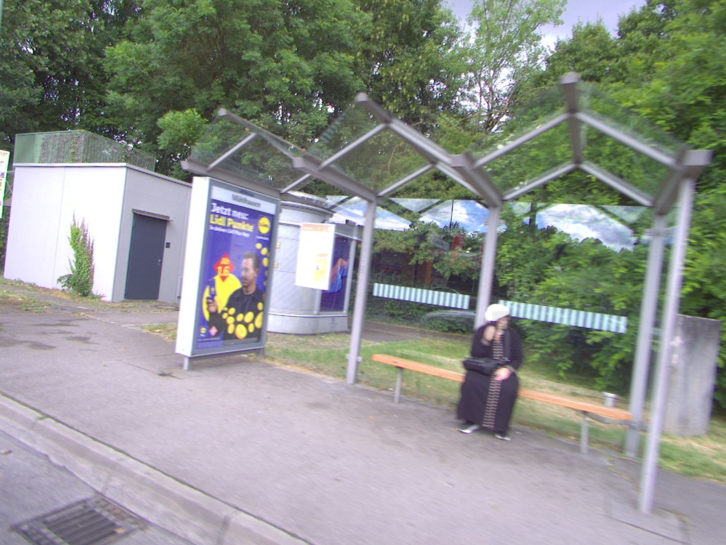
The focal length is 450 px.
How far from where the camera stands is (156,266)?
12172mm

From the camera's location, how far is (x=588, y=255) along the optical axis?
317 inches

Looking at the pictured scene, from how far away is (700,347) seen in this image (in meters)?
5.64

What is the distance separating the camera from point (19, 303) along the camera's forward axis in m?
8.84

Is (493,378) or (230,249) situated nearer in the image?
(493,378)

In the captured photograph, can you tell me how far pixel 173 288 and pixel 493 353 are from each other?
422 inches

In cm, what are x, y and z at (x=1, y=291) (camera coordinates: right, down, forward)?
(-828, 41, 985)

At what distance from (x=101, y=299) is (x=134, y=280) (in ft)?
2.98

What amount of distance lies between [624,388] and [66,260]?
13392 millimetres

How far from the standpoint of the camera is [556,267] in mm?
8922

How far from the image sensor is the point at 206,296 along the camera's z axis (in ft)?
17.0

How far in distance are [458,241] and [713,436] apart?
28.7 feet

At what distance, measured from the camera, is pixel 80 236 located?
1175 cm

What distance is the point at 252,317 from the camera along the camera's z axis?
5894 mm

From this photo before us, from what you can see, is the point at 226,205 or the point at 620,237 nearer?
the point at 226,205

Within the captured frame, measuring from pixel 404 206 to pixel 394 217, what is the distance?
1.60 feet

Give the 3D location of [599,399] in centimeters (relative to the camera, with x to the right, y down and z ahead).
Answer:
(362, 188, 702)

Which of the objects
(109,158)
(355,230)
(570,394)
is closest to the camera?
(570,394)

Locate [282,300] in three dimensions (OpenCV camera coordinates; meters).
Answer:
(-1.69, 0.57, 9.27)

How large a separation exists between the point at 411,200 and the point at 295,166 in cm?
994

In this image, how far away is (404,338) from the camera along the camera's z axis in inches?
476

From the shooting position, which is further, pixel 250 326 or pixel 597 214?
pixel 597 214

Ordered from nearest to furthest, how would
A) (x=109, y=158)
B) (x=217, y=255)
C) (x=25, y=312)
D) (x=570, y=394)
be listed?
(x=217, y=255) < (x=570, y=394) < (x=25, y=312) < (x=109, y=158)
